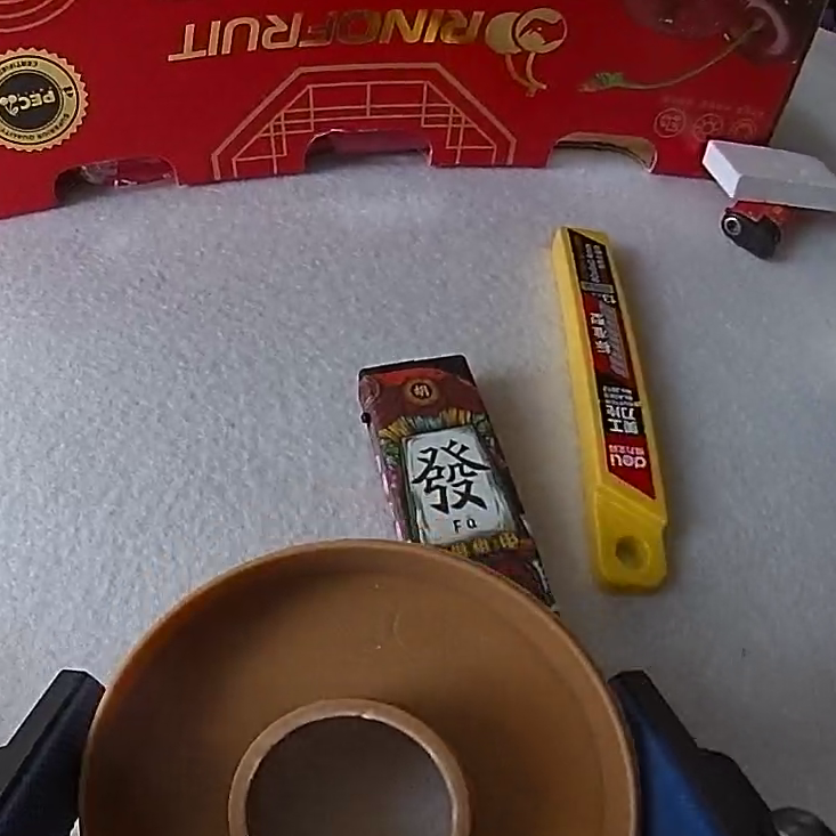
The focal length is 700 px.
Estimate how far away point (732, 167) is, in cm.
18.1
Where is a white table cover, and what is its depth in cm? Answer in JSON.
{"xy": [25, 424], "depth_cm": 15.1}
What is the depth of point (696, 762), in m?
0.08
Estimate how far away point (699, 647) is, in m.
0.12
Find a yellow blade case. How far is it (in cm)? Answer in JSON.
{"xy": [608, 403], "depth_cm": 14.3}
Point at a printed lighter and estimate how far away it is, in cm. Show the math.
Position in the image: (447, 471)
Endpoints: (392, 510), (509, 469)
Size in pixels = sqrt((509 - 392)^2 + (510 - 469)^2) = 124 px
Physical size ≈ 2.5 cm
Depth = focal length * physical size / size in pixels = 700 * 2.5 / 124 = 14.1 cm
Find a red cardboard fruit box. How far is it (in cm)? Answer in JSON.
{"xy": [323, 58], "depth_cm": 16.3}
